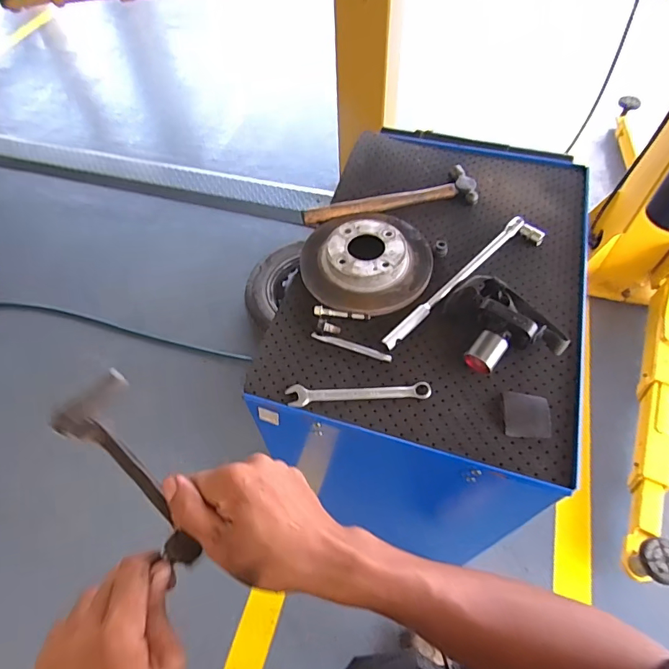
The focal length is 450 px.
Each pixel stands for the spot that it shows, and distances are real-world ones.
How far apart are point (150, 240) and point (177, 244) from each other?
0.14 meters

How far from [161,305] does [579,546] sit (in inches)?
79.99

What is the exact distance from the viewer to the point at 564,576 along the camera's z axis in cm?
147.4

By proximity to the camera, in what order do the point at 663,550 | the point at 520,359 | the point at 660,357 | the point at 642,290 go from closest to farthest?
the point at 520,359 < the point at 663,550 < the point at 660,357 < the point at 642,290

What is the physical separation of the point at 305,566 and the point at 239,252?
1961mm

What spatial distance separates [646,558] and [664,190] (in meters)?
1.14

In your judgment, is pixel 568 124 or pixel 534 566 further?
pixel 568 124

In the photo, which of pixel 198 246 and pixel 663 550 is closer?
pixel 663 550

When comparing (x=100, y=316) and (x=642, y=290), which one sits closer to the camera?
(x=642, y=290)

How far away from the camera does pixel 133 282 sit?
89.56 inches

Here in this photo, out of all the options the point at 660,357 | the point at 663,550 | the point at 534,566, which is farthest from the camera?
the point at 660,357

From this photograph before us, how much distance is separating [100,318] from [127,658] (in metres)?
2.25

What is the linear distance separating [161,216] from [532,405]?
6.927ft

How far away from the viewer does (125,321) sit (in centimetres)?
228.3

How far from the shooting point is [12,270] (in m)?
2.17

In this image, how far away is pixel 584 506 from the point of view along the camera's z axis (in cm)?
150.7

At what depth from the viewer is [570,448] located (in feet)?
1.97

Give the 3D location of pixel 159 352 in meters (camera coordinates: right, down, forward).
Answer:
(-0.741, 0.077, 1.908)

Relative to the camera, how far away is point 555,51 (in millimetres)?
1634

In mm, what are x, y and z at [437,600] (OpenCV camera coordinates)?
(71, 183, 311)

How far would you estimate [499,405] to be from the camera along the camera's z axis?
63.7 cm

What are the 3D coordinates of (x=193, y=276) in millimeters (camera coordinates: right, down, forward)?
(-701, -288, 2241)

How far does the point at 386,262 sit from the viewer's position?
2.426ft
